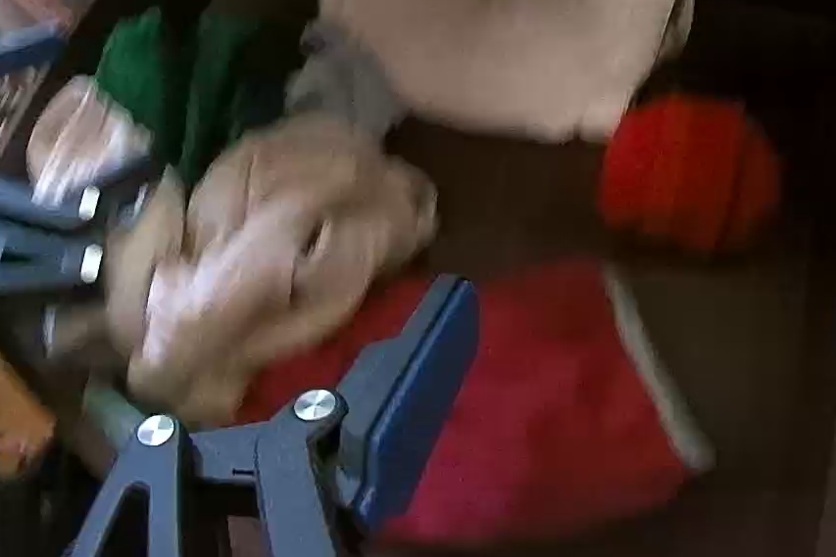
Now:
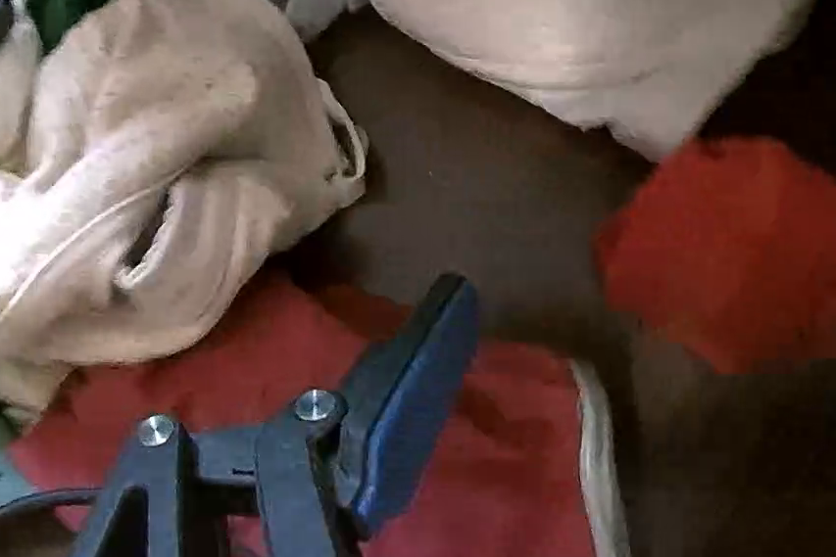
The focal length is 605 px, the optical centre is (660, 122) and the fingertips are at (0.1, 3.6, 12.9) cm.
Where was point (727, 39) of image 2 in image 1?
[636, 53]
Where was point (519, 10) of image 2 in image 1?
[505, 79]
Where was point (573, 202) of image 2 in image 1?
[573, 185]
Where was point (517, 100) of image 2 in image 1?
[519, 137]
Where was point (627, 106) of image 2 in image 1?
[585, 116]
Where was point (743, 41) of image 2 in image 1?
[645, 51]
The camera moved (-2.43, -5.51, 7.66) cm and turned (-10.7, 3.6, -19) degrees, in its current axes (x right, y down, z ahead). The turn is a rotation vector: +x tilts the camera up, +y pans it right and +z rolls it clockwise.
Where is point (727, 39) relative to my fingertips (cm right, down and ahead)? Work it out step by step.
Match in image 1: (636, 53)
Lens distortion: small
With the camera's turn undone = (636, 53) rotated by (10.7, -3.6, 19) degrees = (641, -74)
Disparity in y = -74 − 39 = -113 px
Pixels from centre = -74 − 122 = -196 px
Depth = (focal length × move down − pixels from centre × move ahead) ÷ disparity = (605 × (-5.51) − (-196) × 7.66) ÷ (-113) = (-3333.55 − (-1501.36)) ÷ (-113) = -1832.19 ÷ (-113) = 16.2 cm
Right of the camera = (x − centre x) × depth ÷ focal length = (727 − 660) × 16.2 ÷ 605 = 1.8 cm
Down from the camera = (y − centre y) × depth ÷ focal length = (39 − 122) × 16.2 ÷ 605 = -2.2 cm
Offset = (right, down, depth) − fingertips = (1.8, -2.2, 16.2) − (0.1, 3.6, 12.9) = (1.7, -5.8, 3.3) cm
Would closing now pinch that exact spot? no
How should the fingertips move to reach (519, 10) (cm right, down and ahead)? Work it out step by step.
Match in image 1: (505, 79)
Lens distortion: small
With the camera's turn undone = (505, 79) rotated by (10.7, -3.6, 19) degrees = (501, -96)
Disparity in y = -96 − 10 = -106 px
Pixels from centre = -96 − 122 = -218 px
Depth = (focal length × move down − pixels from centre × move ahead) ÷ disparity = (605 × (-5.51) − (-218) × 7.66) ÷ (-106) = (-3333.55 − (-1669.88)) ÷ (-106) = -1663.67 ÷ (-106) = 15.7 cm
Right of the camera ≈ -3.8 cm
Down from the camera ≈ -3.0 cm
Offset = (right, down, depth) − fingertips = (-3.8, -3.0, 15.7) − (0.1, 3.6, 12.9) = (-3.9, -6.6, 2.8) cm
Would closing now pinch that exact spot? no
